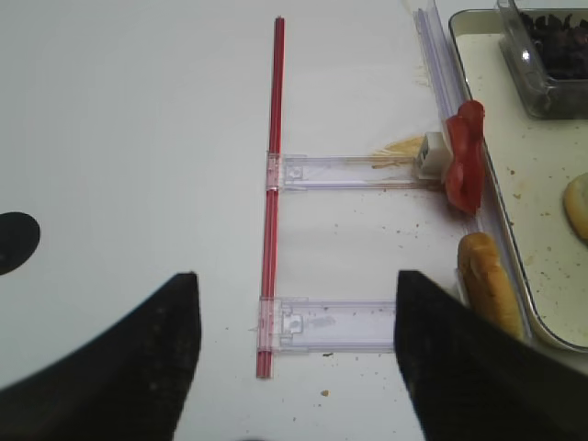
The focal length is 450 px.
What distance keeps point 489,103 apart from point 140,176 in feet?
1.073

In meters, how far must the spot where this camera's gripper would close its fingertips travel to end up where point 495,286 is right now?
0.181

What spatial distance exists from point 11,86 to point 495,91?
474mm

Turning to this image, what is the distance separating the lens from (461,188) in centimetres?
33.4

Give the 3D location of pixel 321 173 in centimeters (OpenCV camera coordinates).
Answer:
(2.3, -2.3, 38.9)

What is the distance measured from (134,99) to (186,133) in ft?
0.229

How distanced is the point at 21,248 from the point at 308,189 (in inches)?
9.03

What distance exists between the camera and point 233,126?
1.370ft

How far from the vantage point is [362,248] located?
352mm

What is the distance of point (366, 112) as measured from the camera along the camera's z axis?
0.427 meters

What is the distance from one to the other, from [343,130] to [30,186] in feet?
0.904

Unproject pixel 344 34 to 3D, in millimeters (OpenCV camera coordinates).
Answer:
(54, -177, 485)

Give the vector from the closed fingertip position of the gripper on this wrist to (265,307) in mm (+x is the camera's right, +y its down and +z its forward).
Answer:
(-22, 50, 204)

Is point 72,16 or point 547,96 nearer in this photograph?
point 547,96

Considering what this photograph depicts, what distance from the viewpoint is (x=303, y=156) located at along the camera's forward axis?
0.398 m

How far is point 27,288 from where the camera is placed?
335 millimetres

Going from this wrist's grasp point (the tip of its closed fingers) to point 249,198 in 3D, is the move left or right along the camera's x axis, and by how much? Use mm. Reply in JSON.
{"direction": "left", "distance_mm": 39}

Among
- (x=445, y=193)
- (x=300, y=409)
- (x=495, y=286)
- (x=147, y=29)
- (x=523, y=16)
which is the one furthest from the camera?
(x=147, y=29)

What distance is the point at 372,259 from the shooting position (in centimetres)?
34.7

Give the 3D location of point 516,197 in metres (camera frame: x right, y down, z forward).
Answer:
(0.182, -0.002, 0.372)

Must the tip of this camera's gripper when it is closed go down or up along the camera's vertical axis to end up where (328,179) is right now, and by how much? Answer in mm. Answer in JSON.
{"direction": "up", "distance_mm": 45}

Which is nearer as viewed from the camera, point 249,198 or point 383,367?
point 383,367

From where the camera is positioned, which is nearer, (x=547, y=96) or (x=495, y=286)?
(x=495, y=286)

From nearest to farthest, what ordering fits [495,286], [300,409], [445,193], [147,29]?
[495,286] < [300,409] < [445,193] < [147,29]

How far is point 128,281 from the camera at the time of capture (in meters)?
0.337

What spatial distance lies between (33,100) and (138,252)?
0.687 ft

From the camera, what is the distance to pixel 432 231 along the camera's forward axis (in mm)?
358
